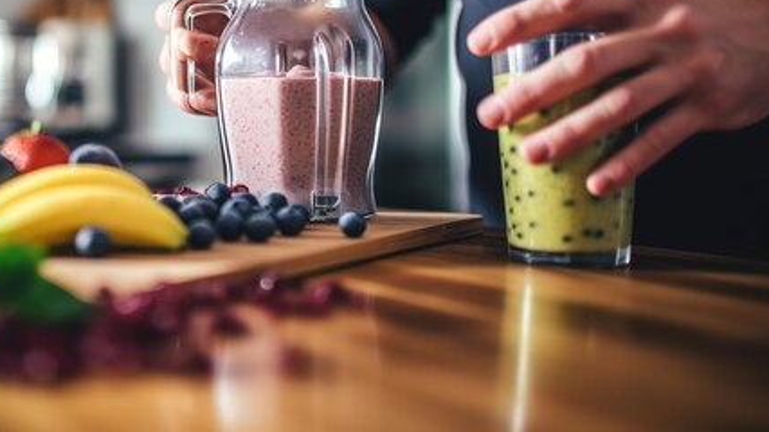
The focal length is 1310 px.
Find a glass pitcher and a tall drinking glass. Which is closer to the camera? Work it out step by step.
Glass pitcher: at (289, 74), depth ≈ 94.6 cm
Tall drinking glass: at (560, 182), depth ≈ 78.7 cm
Comparison: 78.7 < 94.6
Answer: tall drinking glass
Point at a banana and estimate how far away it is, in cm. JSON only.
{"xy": [31, 188], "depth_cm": 74.8}
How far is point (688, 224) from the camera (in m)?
1.064
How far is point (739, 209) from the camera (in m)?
1.050
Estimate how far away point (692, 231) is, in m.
1.066
